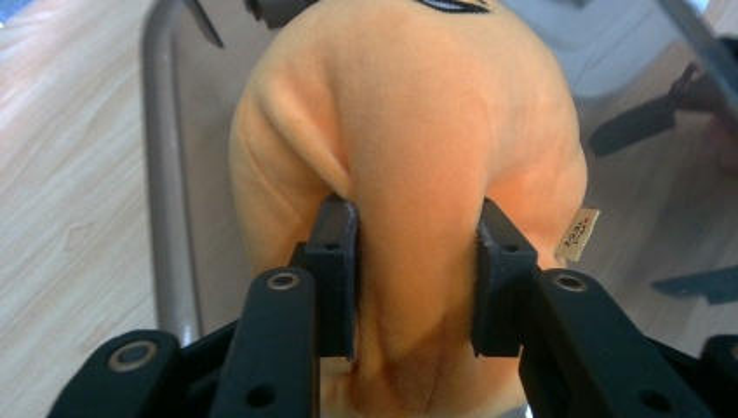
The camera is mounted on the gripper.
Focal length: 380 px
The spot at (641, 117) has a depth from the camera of 0.20m.
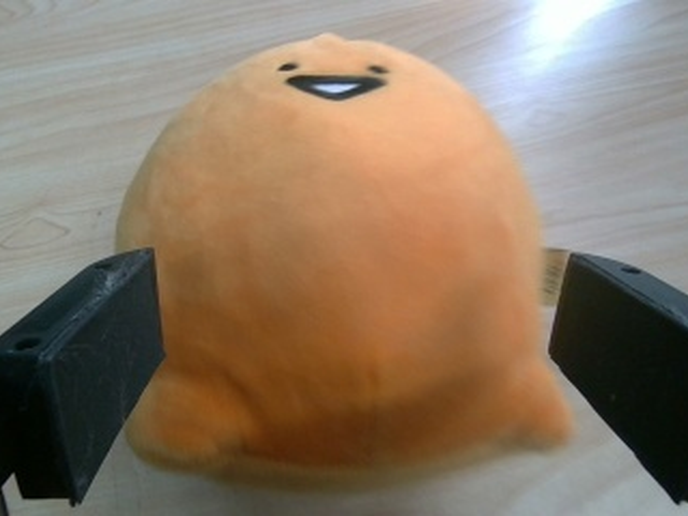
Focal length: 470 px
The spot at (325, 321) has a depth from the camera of 0.14m.
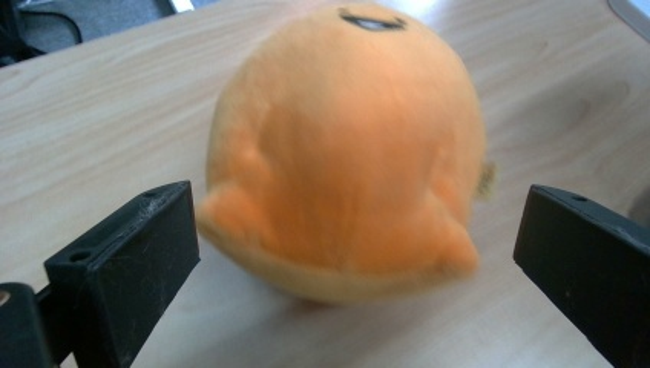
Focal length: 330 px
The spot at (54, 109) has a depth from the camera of 0.24m.
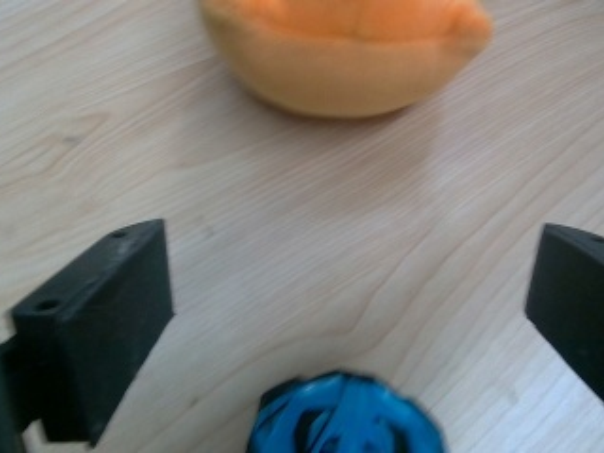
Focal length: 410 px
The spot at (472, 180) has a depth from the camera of 0.19m.
